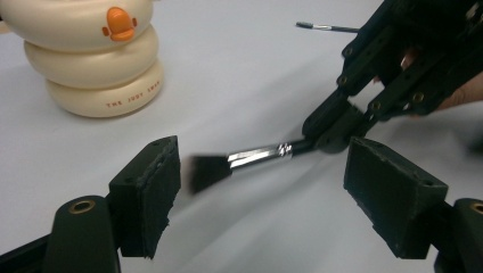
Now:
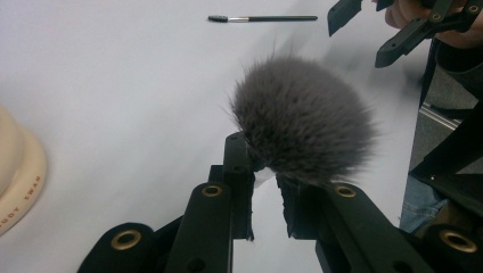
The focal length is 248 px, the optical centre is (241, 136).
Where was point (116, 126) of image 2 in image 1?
[213, 75]
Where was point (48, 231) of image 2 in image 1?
[152, 124]
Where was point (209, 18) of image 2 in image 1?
[297, 24]
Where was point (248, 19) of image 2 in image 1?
[331, 28]
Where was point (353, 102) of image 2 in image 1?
moved
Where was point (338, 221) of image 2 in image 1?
on the gripper
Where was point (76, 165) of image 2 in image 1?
[180, 91]
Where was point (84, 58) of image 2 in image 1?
[199, 35]
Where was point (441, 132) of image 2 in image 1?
out of view
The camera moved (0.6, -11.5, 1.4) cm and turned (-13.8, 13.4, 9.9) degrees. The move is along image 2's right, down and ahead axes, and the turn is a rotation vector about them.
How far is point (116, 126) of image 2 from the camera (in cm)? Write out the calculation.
Same point in image 1: (213, 75)
Lens distortion: small
Without the rotation = (213, 75) rotated by (13.8, -13.4, -9.9) degrees = (128, 12)
Parallax in y = 12 - 126 = -114 px
Pixels from centre = 12 - 136 = -124 px
Depth = (focal length * move down - pixels from centre * move ahead) / parallax = (248 * (-11.5) - (-124) * 1.4) / (-114) = (-2852 - (-173.6)) / (-114) = -2678.4 / (-114) = 23.5 cm
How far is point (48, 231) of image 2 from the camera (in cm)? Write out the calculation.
Same point in image 1: (152, 124)
Lens distortion: small
Without the rotation = (152, 124) rotated by (13.8, -13.4, -9.9) degrees = (68, 81)
Parallax in y = 81 - 231 = -150 px
Pixels from centre = 81 - 136 = -55 px
Depth = (focal length * move down - pixels from centre * move ahead) / parallax = (248 * (-11.5) - (-55) * 1.4) / (-150) = (-2852 - (-77)) / (-150) = -2775 / (-150) = 18.5 cm
